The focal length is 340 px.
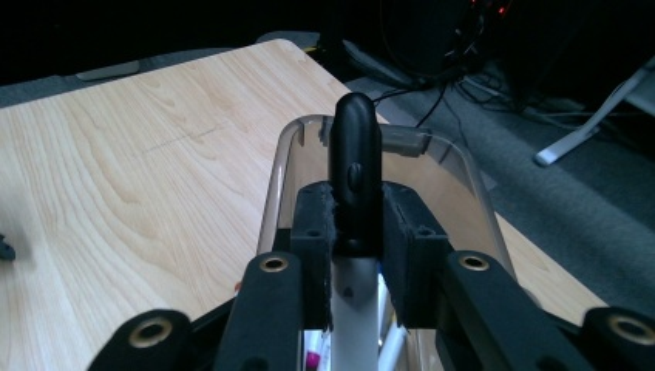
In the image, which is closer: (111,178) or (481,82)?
(111,178)

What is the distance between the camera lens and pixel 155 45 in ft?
4.01

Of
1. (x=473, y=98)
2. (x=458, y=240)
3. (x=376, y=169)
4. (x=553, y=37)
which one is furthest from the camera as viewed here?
(x=473, y=98)

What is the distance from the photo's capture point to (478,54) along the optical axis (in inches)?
69.72

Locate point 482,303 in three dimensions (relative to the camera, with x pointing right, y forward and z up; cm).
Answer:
(2.7, 5.7, -2.0)

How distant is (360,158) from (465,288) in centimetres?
4.9

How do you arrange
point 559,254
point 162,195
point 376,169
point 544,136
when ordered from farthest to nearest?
1. point 544,136
2. point 559,254
3. point 162,195
4. point 376,169

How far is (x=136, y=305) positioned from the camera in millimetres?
293

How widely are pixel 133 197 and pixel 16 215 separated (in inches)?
4.10

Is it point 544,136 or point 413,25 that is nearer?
point 413,25

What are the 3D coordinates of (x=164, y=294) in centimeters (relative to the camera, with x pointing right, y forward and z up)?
(-14.7, 30.2, -9.9)

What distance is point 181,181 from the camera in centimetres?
38.1

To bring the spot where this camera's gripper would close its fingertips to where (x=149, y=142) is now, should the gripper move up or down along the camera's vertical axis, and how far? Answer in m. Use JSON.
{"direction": "up", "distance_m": 0.059}

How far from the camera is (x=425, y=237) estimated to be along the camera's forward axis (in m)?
0.07

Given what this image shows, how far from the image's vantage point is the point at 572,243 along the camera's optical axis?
1.23 metres

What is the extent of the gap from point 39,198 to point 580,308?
1.888ft

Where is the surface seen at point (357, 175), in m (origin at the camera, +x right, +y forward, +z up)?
(0.009, 0.098, 0.003)

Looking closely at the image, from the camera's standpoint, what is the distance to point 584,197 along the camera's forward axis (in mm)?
1390

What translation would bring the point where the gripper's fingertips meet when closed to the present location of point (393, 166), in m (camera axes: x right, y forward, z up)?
(0.054, 0.208, 0.025)

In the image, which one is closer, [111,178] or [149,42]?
[111,178]

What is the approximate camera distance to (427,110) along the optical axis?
1.64m

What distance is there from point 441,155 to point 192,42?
129.2 cm

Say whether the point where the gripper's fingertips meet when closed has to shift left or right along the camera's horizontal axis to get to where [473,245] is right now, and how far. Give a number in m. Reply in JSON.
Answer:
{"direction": "right", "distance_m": 0.104}

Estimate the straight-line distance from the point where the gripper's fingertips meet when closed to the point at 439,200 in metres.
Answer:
0.23

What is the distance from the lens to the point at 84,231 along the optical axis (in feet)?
1.08

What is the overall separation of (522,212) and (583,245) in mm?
230

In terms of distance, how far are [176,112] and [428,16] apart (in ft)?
4.33
